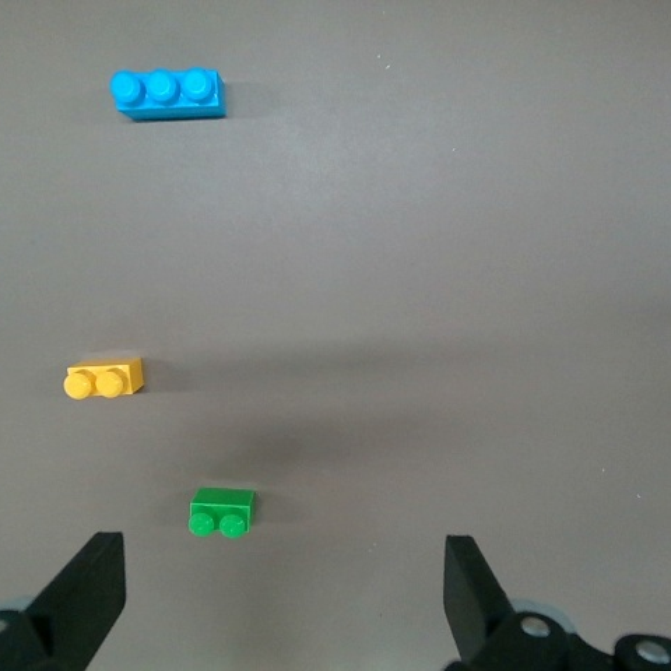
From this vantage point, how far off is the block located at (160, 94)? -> Approximately 480 mm
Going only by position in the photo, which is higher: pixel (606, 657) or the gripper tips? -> The gripper tips
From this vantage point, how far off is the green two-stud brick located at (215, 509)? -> Approximately 560 mm
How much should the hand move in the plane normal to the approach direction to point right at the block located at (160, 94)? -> Left 134 mm and up 254 mm
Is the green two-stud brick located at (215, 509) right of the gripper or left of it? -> Left
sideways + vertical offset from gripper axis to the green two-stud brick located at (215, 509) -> Left 100 mm and down 146 mm
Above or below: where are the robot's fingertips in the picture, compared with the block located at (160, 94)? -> Below
